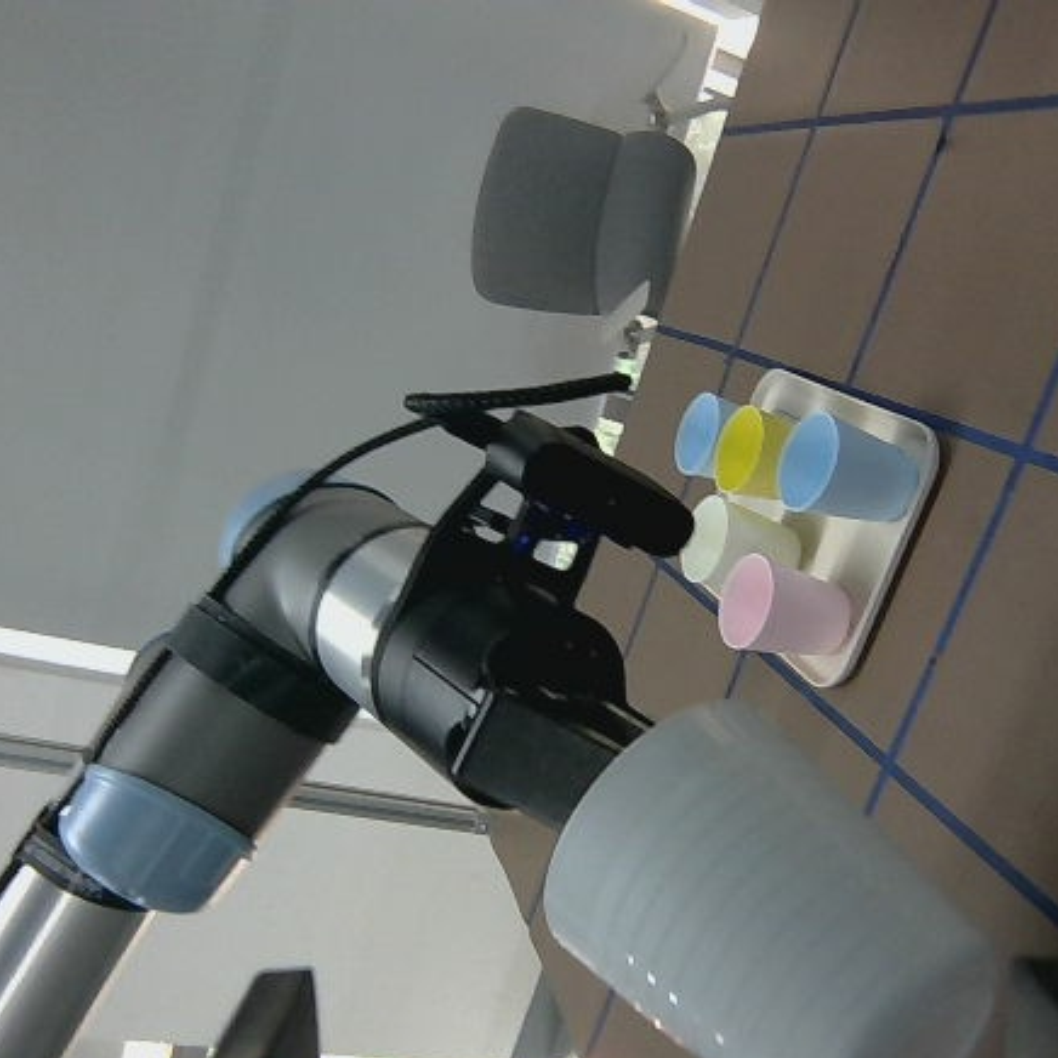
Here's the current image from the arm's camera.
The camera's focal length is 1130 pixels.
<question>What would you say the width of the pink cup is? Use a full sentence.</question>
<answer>The width across the pink cup works out to 2.5 inches.</answer>
